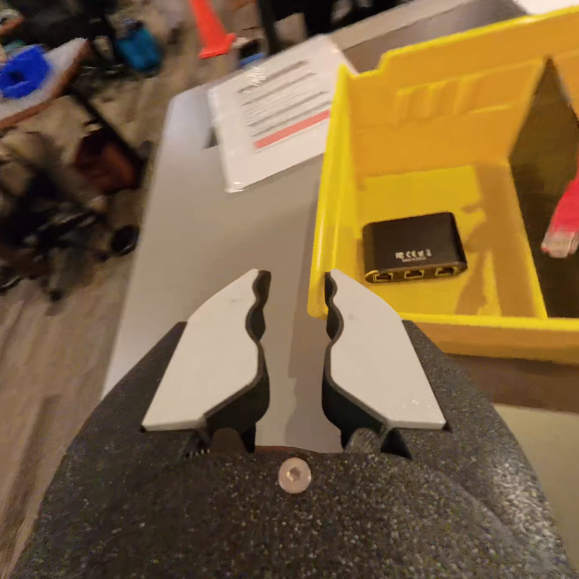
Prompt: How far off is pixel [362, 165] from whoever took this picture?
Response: 27.3 cm.

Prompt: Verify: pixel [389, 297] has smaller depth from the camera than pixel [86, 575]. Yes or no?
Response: No.

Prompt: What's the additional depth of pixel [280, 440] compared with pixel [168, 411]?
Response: 13.7 cm.

